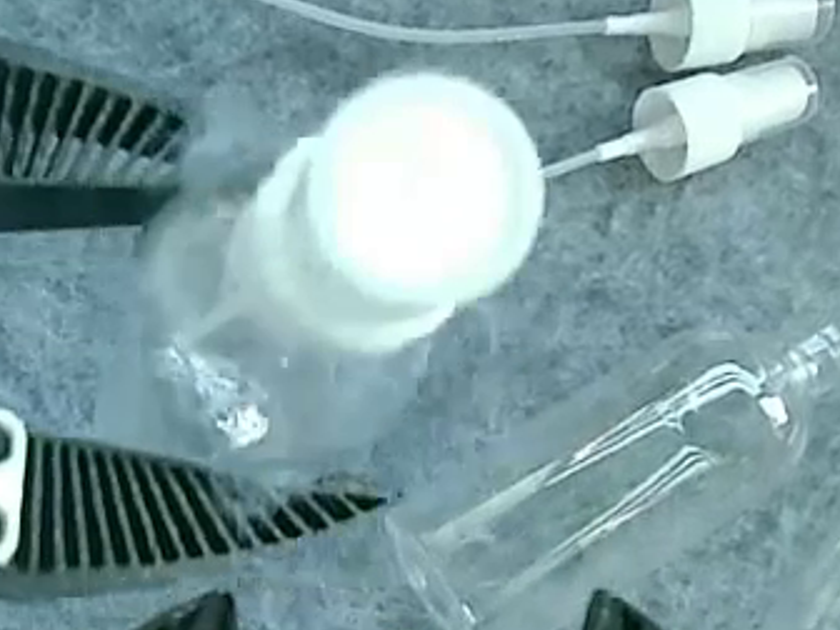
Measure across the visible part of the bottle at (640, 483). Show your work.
Physical size ≈ 4.4 cm
Edges: (582, 392), (682, 549)
Size in the image = √((682 - 582)² + (549 - 392)²) = 186 px
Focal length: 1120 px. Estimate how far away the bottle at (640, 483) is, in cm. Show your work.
Distance = focal length · physical size / size in the image = 1120 · 4.4 / 186 = 26.5 cm
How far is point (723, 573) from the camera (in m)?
0.270
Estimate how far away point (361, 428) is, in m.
0.154
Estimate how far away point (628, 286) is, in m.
0.280
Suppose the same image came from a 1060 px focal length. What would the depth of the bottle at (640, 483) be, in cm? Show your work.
Distance = focal length · physical size / size in the image = 1060 · 4.4 / 186 = 25.1 cm
